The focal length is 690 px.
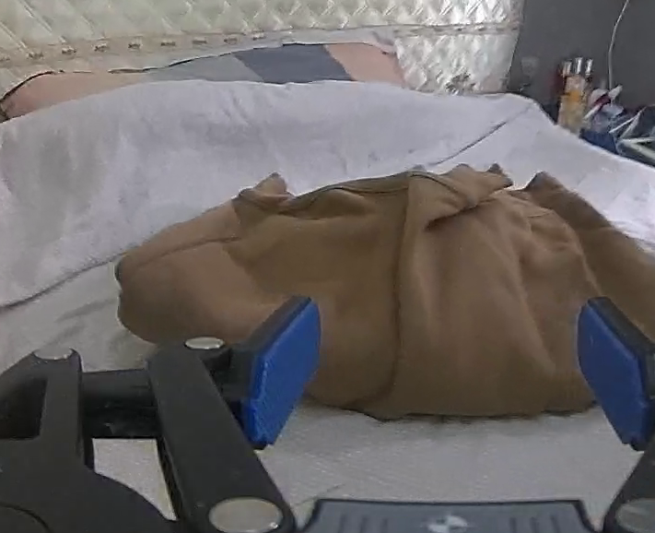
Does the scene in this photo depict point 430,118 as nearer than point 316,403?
No

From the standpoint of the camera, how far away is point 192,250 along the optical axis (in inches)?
24.80

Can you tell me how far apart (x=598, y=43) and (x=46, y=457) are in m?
1.849

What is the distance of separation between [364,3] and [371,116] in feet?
1.210

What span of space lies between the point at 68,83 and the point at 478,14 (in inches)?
35.99

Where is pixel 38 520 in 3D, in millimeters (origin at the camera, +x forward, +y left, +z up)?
(64, 31, -27)

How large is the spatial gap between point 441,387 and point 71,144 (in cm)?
56.0

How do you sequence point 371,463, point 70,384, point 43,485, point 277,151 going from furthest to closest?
point 277,151 → point 371,463 → point 70,384 → point 43,485

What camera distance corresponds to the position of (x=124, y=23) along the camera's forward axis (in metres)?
1.097

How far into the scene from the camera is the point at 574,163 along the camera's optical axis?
3.517ft

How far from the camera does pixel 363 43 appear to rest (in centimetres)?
130.5

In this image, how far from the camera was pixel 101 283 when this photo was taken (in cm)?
74.8

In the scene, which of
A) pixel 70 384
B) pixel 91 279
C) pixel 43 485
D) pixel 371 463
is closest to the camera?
pixel 43 485

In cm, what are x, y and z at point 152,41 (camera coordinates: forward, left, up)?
(113.6, 31.9, 37.9)

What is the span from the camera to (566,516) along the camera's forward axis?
0.062 meters

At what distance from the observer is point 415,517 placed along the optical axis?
2.56 inches

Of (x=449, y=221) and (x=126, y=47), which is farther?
(x=126, y=47)

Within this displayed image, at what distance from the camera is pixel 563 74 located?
1.610 m

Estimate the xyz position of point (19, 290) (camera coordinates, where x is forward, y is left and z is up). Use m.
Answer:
(0.725, 0.351, -0.038)

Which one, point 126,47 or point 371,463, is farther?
point 126,47

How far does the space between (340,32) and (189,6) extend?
317 mm

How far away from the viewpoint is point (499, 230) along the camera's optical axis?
0.636 meters

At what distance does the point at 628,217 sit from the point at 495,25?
735mm
